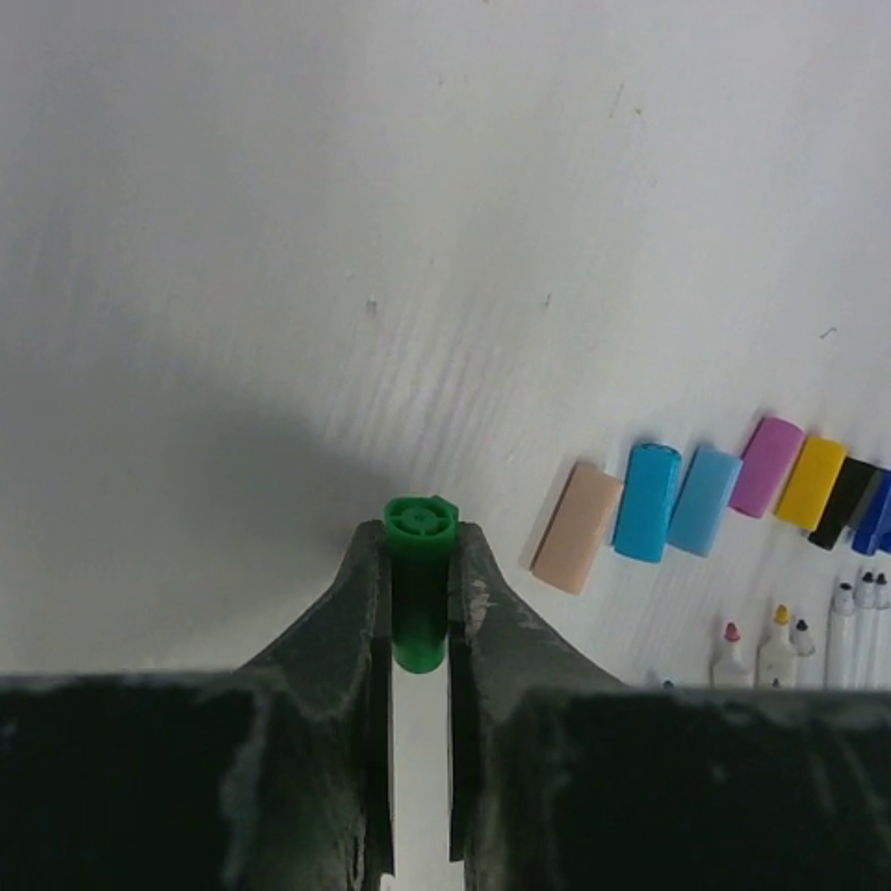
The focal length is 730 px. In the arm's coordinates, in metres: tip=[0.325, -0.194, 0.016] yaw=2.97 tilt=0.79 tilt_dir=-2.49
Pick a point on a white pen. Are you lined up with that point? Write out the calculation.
White pen: pixel (841, 622)
Spot straight below the gripper: (406, 526)
Error right in the image ≈ 0.207 m
Error up in the image ≈ -0.098 m
Image right, in the arm's axes = (cos(yaw), sin(yaw)) = (cos(2.97), sin(2.97)) = (-0.985, 0.171)
Image up, in the arm's axes = (-sin(yaw), cos(yaw)) = (-0.171, -0.985)
Move = error right × image right + error up × image up = 0.207 × (-0.985, 0.171) + (-0.098) × (-0.171, -0.985) = (-0.187, 0.132) m
Goal = tip + move = (0.325, -0.194) + (-0.187, 0.132) = (0.138, -0.062) m
Distance to move = √((-0.187)² + 0.132²) = 0.229 m
Lined up (within 0.02 m)? 0.229 ≥ 0.02, so no
